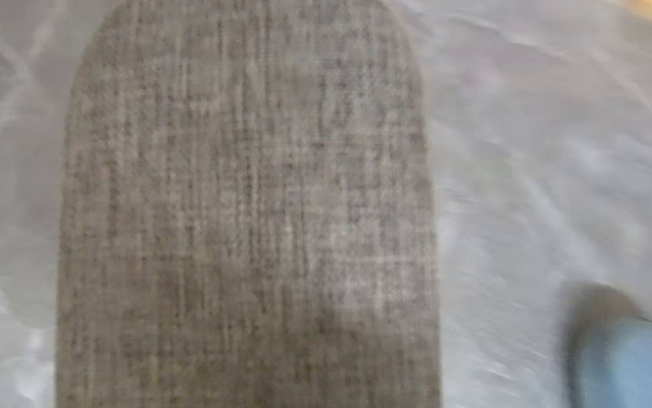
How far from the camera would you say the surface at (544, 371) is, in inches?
10.3 in
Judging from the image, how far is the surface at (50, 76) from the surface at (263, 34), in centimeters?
18.5 cm
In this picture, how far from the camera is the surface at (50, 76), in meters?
0.212 m
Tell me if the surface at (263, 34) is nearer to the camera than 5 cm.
no
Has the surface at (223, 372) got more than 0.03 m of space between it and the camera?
yes
